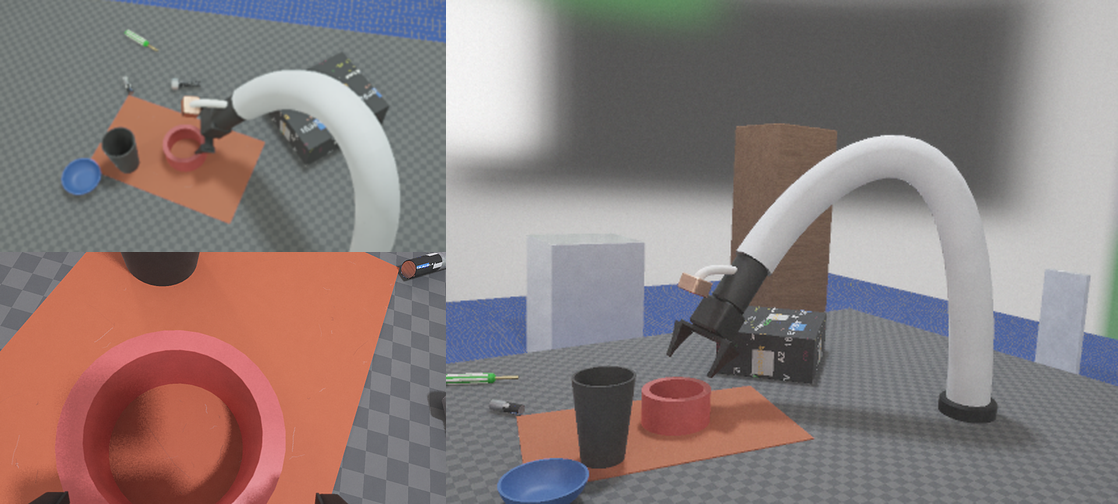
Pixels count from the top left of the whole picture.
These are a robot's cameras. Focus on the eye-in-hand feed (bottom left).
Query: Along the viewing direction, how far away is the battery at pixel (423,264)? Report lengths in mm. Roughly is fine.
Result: 232
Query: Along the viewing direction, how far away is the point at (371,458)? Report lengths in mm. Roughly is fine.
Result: 190
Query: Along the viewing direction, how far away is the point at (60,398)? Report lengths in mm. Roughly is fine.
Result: 177
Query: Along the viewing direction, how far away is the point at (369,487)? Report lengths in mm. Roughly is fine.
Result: 183
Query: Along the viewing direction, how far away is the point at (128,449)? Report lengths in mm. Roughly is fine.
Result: 172
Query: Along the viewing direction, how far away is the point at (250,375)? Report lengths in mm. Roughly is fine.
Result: 145
